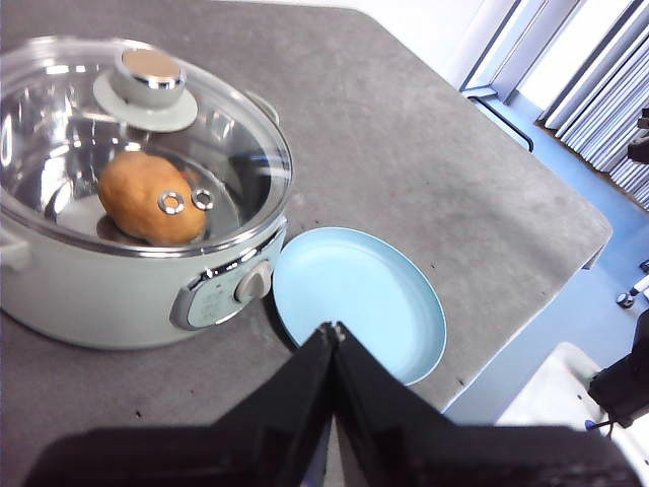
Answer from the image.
Query: From the tips of the fingers, how far forward along the approach axis is the steamer at (122, 284)? No need to be exact.
Result: Approx. 157 mm
Query: From the tips of the fingers, how far forward along the approach axis is the plate at (360, 303)? No need to be exact.
Result: Approx. 334 mm
Query: Left of the end effector or right of it, where's the plate at (360, 303)?
Result: Right
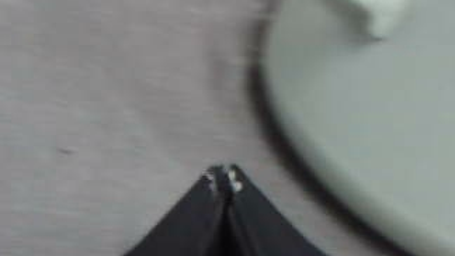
Query: From the tips of the fingers, how far forward along the approach axis is the steamer at (438, 100)? No need to be exact.
Result: Approx. 116 mm
Query: Left of the end effector or right of it, where's the steamer at (438, 100)?
Result: Right
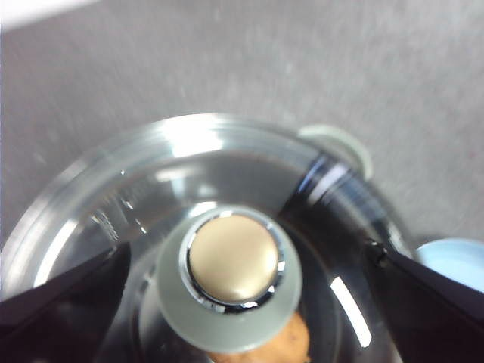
Query: From the tips of the fingers, how far forward along the approach axis is the knob at (231, 280)? No need to be exact.
Result: Approx. 8 mm
